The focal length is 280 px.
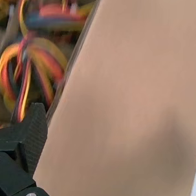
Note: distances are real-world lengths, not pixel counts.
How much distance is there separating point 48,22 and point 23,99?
3.61 inches

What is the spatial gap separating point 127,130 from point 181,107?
0.168 feet

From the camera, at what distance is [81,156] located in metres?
0.216

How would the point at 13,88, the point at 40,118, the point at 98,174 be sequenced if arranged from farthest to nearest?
the point at 13,88 > the point at 98,174 > the point at 40,118

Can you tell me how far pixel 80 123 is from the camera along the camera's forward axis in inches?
8.79

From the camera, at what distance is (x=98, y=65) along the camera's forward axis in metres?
0.237

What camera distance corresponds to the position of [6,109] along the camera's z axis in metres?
0.290

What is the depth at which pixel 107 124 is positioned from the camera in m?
0.224

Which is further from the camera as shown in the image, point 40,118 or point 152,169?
point 152,169

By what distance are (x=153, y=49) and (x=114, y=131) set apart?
83 millimetres

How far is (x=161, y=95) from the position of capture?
235 millimetres

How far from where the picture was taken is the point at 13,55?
247 millimetres

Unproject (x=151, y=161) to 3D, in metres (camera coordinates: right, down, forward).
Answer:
(0.042, 0.050, 0.217)

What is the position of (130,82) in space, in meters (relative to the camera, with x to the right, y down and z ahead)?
(0.028, -0.013, 0.237)

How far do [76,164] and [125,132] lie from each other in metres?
0.045

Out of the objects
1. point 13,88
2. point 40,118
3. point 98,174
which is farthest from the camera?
point 13,88

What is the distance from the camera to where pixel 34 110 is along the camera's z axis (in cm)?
14.5

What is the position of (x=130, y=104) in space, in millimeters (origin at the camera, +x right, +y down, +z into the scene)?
(27, 5, 231)

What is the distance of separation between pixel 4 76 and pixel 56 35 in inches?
2.40

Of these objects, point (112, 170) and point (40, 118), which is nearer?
point (40, 118)

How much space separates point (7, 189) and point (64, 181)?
121 millimetres

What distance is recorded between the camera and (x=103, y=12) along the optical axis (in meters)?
0.249
